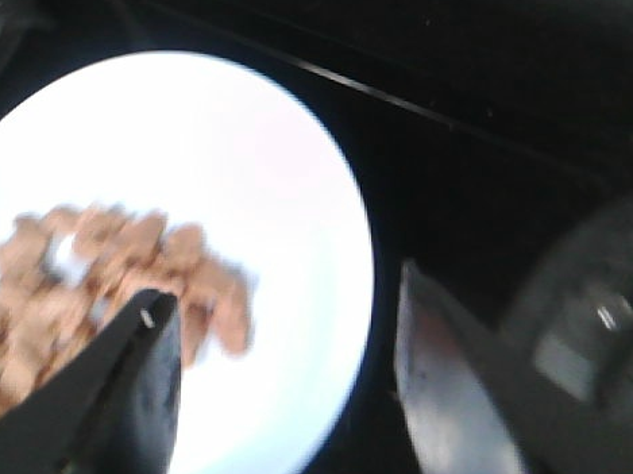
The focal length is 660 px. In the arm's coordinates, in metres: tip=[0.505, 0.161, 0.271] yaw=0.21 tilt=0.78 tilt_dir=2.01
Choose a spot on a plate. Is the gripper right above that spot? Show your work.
Plate: at (188, 135)
Where the gripper would land: (374, 380)
Error right in the image ~ -0.072 m
Error up in the image ~ 0.103 m
Image right, in the arm's axes = (cos(yaw), sin(yaw)) = (cos(0.21), sin(0.21)) = (0.978, 0.208)
Image up, in the arm's axes = (-sin(yaw), cos(yaw)) = (-0.208, 0.978)
Move = error right * image right + error up * image up = -0.072 * (0.978, 0.208) + 0.103 * (-0.208, 0.978) = (-0.092, 0.086) m
New position = tip + move = (0.505, 0.161) + (-0.092, 0.086) = (0.413, 0.247) m
Distance to move = sqrt((-0.092)**2 + 0.086**2) = 0.126 m
Lined up (within 0.02 m)? 0.126 >= 0.02, so no
